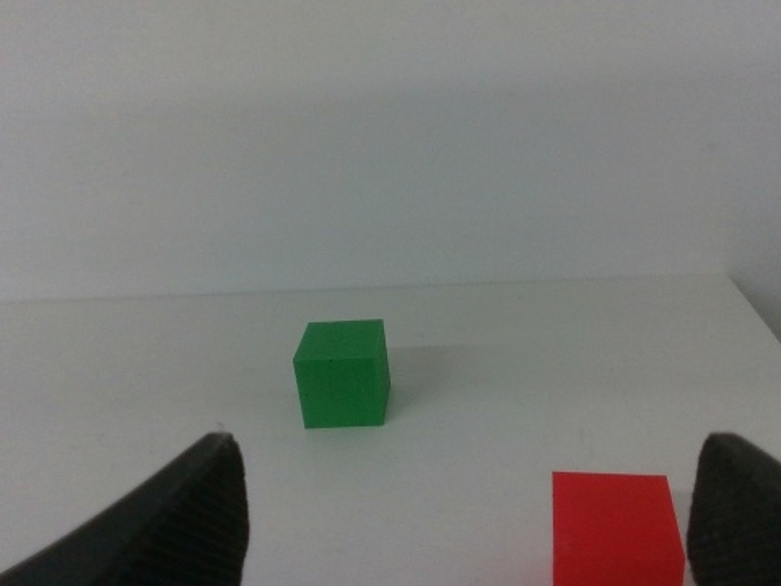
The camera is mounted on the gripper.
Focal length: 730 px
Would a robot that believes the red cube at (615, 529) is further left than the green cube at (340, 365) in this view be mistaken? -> yes
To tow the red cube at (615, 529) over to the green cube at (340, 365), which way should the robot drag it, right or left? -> left
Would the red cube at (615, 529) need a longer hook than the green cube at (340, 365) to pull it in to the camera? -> no
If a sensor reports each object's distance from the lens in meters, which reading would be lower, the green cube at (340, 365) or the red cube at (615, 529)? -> the red cube
